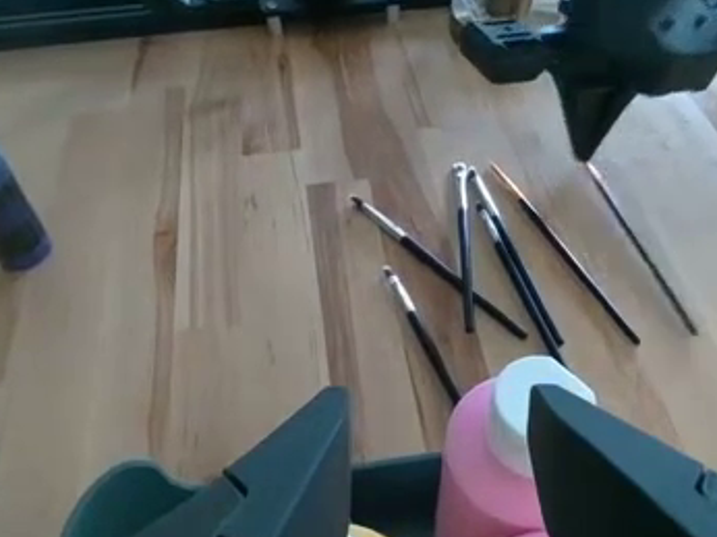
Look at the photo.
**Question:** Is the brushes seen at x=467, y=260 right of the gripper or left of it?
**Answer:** right

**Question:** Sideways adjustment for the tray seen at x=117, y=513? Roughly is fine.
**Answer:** left: 116 mm

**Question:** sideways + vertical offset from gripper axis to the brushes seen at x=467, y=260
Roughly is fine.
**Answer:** right: 37 mm, down: 71 mm

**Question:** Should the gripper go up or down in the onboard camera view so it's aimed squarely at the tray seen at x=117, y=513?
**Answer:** down

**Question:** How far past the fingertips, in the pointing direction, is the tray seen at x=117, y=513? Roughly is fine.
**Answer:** 117 mm

